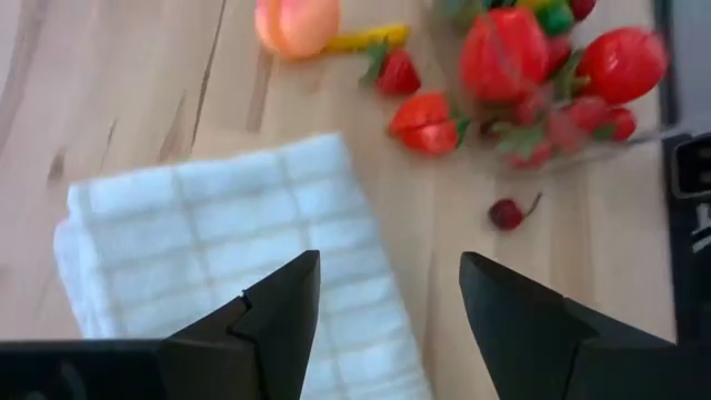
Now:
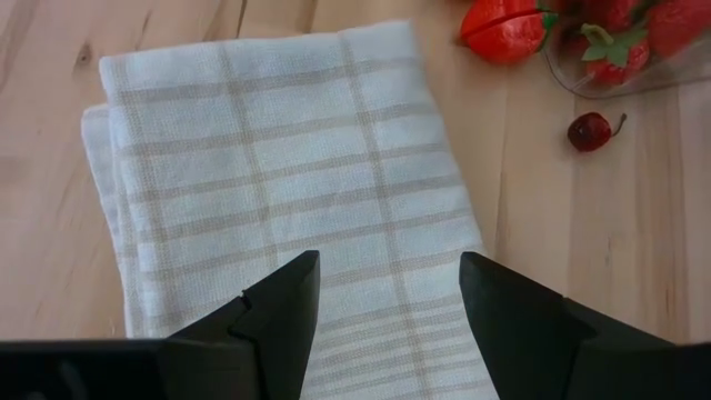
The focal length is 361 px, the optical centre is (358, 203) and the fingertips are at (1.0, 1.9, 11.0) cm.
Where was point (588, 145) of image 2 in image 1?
[505, 226]
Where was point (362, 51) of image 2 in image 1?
[297, 166]
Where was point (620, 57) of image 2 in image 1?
[526, 152]
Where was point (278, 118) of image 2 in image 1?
[225, 229]
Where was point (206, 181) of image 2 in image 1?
[164, 288]
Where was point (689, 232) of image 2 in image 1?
[596, 294]
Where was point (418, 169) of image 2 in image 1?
[350, 265]
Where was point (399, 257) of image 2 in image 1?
[335, 342]
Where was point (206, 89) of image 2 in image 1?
[161, 209]
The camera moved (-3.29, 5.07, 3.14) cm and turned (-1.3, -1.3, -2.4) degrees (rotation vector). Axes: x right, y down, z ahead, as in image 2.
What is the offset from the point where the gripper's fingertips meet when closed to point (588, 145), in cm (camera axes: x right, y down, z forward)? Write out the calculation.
Match in image 1: (505, 226)
Lens distortion: small
Without the rotation = (505, 226) rotated by (1.3, 1.3, 2.4) degrees = (513, 224)
Disparity in y = 224 − 145 = 79 px
Pixels from centre = 224 − 203 = 21 px
Depth = (focal length × move down − pixels from centre × move ahead) / disparity = (361 × 5.07 − 21 × 3.14) / 79 = (1830.27 − 65.94) / 79 = 1764.33 / 79 = 22.3 cm
Right of the camera ≈ 14.4 cm
Down from the camera ≈ -3.6 cm
From the fingertips = (right, down, depth) − fingertips = (14.4, -3.6, 22.3) − (1.0, 1.9, 11.0) = (13.4, -5.5, 11.3) cm
Between the fingers? no
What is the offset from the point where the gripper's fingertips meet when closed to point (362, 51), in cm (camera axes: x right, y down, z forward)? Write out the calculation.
Match in image 1: (297, 166)
Lens distortion: small
Without the rotation = (297, 166) rotated by (1.3, 1.3, 2.4) degrees = (307, 155)
Disparity in y = 155 − 51 = 104 px
Pixels from centre = 155 − 203 = -48 px
Depth = (focal length × move down − pixels from centre × move ahead) / disparity = (361 × 5.07 − (-48) × 3.14) / 104 = (1830.27 − (-150.72)) / 104 = 1980.99 / 104 = 19.0 cm
Right of the camera = (x − centre x) × depth / focal length = (362 − 358) × 19.0 / 361 = 0.2 cm
Down from the camera = (y − centre y) × depth / focal length = (51 − 203) × 19.0 / 361 = -8.0 cm
From the fingertips = (right, down, depth) − fingertips = (0.2, -8.0, 19.0) − (1.0, 1.9, 11.0) = (-0.8, -9.9, 8.0) cm
Between the fingers? no
